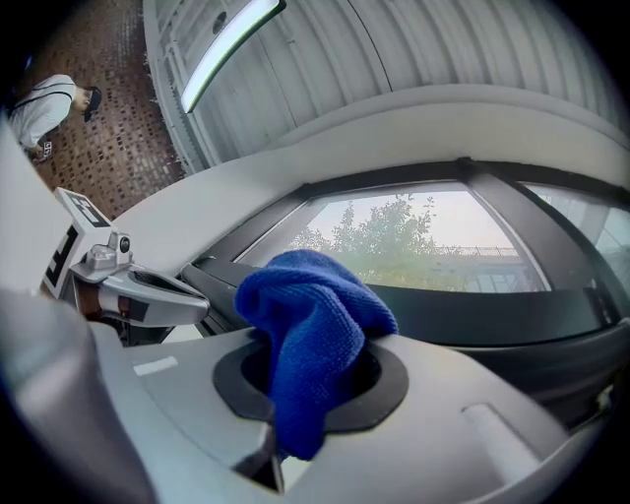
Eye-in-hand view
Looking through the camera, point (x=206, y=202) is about 0.493 metres away.
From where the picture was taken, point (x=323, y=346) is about 0.065 metres away.
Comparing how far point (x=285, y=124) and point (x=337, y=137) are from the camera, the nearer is point (x=337, y=137).
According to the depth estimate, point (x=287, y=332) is 0.077 metres from the camera.
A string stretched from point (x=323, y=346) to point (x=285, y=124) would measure 1.449 metres.
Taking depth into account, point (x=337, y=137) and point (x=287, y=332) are 0.928 metres apart.
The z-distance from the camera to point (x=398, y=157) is 0.639 metres.
